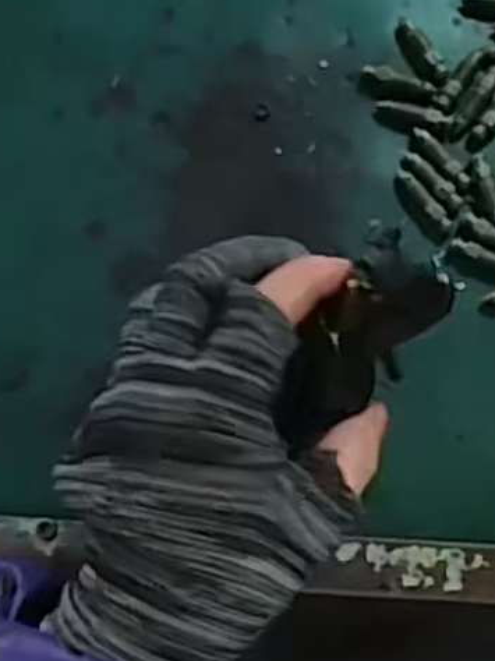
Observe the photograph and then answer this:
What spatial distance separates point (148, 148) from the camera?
36.7 centimetres

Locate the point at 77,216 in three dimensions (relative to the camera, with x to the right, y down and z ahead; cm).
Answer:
(-6.4, -4.3, 36.6)

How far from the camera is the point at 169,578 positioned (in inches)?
9.70

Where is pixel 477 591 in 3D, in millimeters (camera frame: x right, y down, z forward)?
(80, 91, 329)

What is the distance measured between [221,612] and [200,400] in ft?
0.18

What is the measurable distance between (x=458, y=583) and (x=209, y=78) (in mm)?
208

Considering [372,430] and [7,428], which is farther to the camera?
[7,428]

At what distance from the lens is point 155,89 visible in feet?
1.22

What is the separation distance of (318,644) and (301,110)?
0.25 meters

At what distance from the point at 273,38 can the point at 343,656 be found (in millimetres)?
277

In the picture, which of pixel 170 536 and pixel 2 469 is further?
pixel 2 469

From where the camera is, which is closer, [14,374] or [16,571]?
[16,571]

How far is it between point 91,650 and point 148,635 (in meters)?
0.02

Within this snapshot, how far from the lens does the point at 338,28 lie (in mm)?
368

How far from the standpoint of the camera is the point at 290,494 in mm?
255

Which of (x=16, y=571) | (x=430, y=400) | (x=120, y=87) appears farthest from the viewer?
(x=120, y=87)

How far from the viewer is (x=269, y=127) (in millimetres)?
364

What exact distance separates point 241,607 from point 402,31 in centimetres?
22.4

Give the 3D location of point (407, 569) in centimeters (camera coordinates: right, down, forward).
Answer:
(5.6, 8.3, 33.1)

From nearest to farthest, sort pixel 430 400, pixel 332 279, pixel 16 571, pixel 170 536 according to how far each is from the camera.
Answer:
1. pixel 170 536
2. pixel 332 279
3. pixel 16 571
4. pixel 430 400

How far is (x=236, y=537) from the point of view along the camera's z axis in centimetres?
24.9

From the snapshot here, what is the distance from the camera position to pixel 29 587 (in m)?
0.30

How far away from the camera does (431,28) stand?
36.3cm
